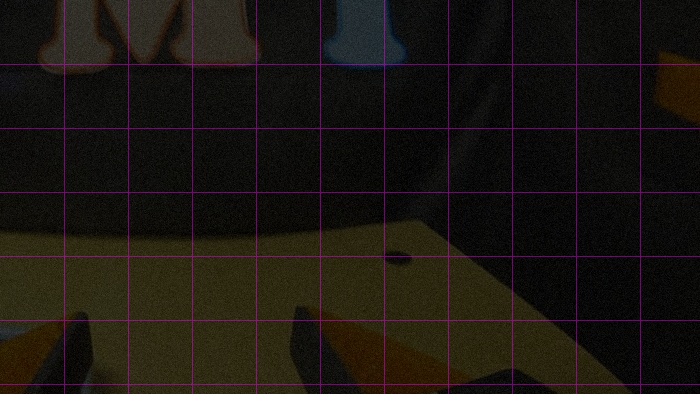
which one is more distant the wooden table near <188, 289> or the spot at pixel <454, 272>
The spot at pixel <454, 272>

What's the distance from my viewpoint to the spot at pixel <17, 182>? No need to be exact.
About 19 inches

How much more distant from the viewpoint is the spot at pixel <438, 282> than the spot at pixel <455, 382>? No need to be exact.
About 21 inches

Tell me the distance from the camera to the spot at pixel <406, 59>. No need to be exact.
About 28 inches

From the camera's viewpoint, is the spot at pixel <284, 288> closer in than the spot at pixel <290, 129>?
Yes

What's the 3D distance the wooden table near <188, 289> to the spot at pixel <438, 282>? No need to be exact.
About 15 inches

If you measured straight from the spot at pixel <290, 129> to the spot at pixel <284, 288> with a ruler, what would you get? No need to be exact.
About 12 inches

